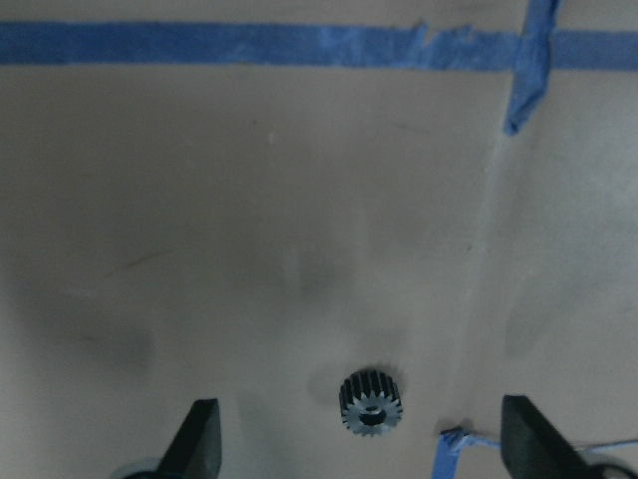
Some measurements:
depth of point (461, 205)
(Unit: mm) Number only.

132

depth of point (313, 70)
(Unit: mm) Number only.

113

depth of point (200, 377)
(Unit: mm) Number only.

158

